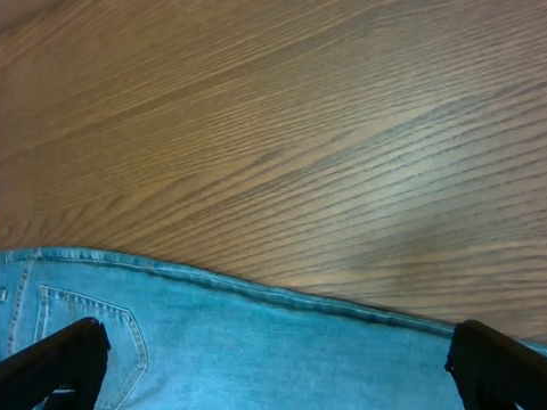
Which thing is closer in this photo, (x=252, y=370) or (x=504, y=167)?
(x=504, y=167)

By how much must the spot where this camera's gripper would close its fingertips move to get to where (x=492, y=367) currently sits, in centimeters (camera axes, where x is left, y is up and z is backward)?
(-4.5, 0.0, 1.8)

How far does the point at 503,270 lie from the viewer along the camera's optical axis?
0.940 ft

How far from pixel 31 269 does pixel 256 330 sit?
0.892ft

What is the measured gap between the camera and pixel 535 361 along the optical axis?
6.8 cm

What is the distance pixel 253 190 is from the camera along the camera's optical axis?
1.182 feet

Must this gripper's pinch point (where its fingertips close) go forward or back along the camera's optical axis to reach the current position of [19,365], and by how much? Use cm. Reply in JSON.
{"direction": "back", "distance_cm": 2.8}

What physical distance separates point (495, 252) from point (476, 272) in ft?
0.070

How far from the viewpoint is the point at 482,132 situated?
0.966 ft

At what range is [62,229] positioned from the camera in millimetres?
442

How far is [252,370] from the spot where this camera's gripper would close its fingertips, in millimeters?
285

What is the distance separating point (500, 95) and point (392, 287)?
179 millimetres

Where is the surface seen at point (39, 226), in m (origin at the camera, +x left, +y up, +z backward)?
(0.288, -0.026, -0.455)

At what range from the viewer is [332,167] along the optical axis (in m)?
0.335

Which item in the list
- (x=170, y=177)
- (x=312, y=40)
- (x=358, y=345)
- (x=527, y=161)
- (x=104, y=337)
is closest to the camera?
(x=104, y=337)

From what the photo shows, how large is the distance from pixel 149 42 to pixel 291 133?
0.654 ft

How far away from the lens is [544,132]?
0.918ft

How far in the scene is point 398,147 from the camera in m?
0.316

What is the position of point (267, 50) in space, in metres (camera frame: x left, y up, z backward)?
(0.006, 0.151, -0.361)

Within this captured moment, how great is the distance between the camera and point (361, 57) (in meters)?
0.329

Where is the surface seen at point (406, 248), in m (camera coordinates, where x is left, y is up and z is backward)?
(-0.113, -0.037, -0.312)

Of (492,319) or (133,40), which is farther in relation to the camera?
(133,40)

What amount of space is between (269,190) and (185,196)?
94mm

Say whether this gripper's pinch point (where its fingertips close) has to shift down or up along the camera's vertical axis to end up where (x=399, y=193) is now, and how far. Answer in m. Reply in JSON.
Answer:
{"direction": "up", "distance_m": 0.045}

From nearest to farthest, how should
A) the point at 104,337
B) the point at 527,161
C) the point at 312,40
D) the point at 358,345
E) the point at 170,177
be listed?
the point at 104,337 < the point at 527,161 < the point at 358,345 < the point at 312,40 < the point at 170,177

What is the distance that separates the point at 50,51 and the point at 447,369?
0.552 meters
